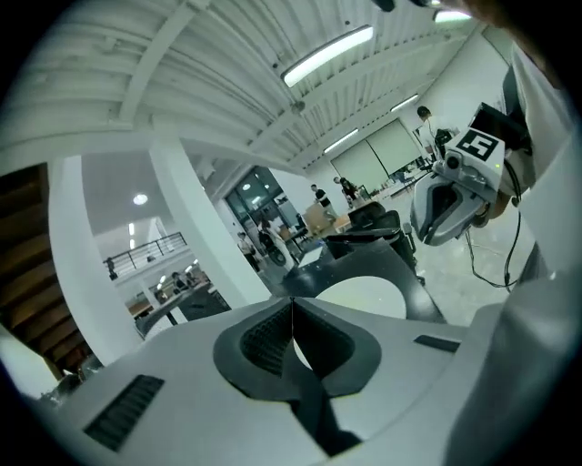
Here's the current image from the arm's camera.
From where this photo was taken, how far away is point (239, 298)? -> 839 millimetres
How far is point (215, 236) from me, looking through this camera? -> 878 millimetres
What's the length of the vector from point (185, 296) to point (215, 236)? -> 599 millimetres
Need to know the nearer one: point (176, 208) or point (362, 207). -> Point (176, 208)
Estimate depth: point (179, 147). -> 892 millimetres
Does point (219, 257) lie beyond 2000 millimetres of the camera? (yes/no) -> No
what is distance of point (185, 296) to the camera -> 886 millimetres
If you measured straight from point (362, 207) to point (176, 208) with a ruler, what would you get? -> 1449 millimetres
